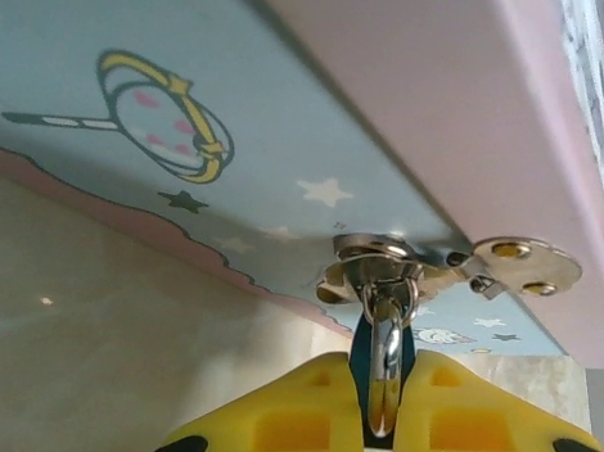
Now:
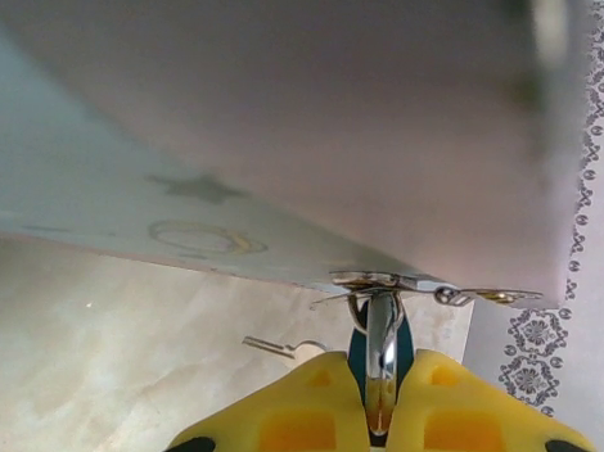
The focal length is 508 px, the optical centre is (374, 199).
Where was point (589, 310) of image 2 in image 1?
out of view
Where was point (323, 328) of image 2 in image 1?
out of view
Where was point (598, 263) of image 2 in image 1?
out of view
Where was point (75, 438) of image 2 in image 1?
out of view
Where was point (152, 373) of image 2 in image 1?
out of view
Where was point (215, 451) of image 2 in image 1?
on the gripper
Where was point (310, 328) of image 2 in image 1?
out of view
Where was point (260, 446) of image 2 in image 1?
on the gripper
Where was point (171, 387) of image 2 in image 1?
out of view
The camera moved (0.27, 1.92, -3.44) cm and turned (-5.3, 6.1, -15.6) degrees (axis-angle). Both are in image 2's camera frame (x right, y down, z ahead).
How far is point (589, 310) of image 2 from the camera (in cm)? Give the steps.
In image 1: out of view, so can't triangulate
Depth by eye ≈ 61.5 cm
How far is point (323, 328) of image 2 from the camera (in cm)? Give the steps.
In image 1: out of view, so can't triangulate
Depth by eye ≈ 22.8 cm
